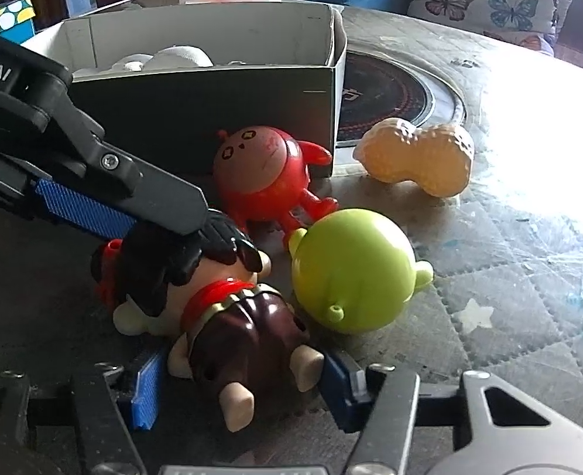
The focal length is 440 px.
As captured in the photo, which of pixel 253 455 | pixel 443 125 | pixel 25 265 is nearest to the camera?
pixel 253 455

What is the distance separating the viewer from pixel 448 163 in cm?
22.7

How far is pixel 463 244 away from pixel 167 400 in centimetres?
16.9

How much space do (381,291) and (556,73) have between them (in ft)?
1.64

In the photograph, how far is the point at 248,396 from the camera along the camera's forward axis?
11.7 cm

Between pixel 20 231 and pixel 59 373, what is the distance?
11.7 centimetres

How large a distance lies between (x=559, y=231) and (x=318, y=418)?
0.622 ft

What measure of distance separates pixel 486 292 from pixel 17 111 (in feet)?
0.68

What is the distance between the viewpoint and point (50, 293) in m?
0.20

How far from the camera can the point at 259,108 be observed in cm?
23.5

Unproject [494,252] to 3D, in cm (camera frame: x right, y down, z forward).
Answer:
(11.2, 0.8, 22.0)

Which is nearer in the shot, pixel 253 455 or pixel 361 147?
pixel 253 455

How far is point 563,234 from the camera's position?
23.1 centimetres

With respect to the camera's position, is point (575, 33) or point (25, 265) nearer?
point (25, 265)

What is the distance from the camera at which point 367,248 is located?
15.5cm

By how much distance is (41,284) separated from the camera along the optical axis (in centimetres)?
20.1

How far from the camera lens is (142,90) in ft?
0.75

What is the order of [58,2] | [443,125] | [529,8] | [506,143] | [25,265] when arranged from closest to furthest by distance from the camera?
[25,265]
[443,125]
[506,143]
[529,8]
[58,2]

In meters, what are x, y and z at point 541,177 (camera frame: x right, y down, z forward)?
(0.183, -0.043, 0.277)

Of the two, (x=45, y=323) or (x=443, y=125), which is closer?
(x=45, y=323)

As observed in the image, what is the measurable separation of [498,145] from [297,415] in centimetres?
26.1

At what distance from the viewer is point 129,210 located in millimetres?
138

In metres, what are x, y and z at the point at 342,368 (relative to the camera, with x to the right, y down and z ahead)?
(0.014, 0.035, 0.112)
